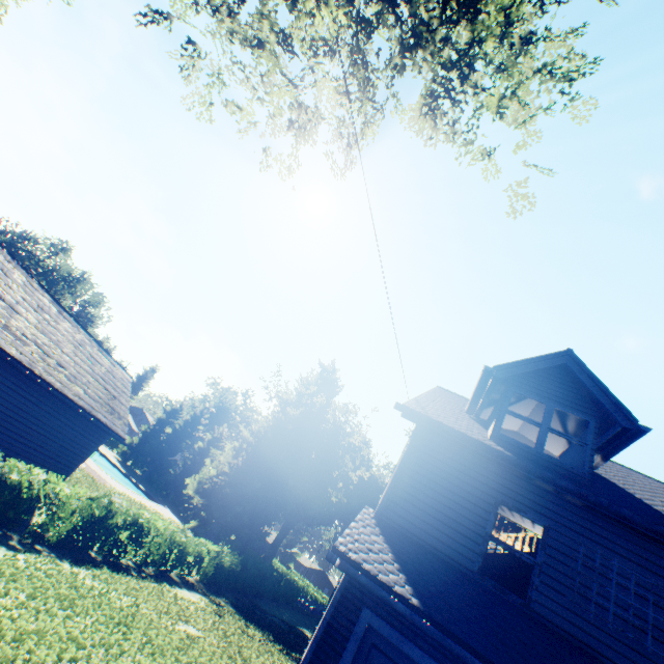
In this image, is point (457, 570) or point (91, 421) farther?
point (91, 421)

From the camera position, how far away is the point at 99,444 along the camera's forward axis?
47.0ft

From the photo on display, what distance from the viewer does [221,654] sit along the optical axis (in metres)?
9.42

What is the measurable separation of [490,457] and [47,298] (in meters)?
16.0

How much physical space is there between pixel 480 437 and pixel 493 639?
380cm

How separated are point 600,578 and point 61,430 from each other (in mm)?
16662

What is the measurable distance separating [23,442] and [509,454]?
1550 centimetres

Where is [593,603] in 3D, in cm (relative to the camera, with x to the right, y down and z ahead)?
(457, 473, 579)

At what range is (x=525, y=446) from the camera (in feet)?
25.7

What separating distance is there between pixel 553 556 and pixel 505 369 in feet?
13.3

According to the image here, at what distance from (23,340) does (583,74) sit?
16.9m

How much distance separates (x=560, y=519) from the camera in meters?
6.65

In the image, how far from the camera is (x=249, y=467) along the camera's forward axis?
123ft

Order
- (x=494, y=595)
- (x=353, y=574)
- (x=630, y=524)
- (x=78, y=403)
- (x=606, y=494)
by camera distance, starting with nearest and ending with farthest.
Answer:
(x=353, y=574), (x=494, y=595), (x=630, y=524), (x=606, y=494), (x=78, y=403)

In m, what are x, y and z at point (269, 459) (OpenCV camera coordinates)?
(-7.10, 14.38, 37.56)

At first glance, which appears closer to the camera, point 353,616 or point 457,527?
point 353,616

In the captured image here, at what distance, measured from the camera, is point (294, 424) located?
126 feet

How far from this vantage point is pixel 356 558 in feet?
18.2

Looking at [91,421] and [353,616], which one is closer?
[353,616]

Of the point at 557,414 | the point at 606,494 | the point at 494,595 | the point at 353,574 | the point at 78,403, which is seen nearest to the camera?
the point at 353,574

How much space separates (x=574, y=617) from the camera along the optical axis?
570 centimetres

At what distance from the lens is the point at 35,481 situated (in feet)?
30.8

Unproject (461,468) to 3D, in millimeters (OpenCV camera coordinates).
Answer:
(2904, 3068, 7465)
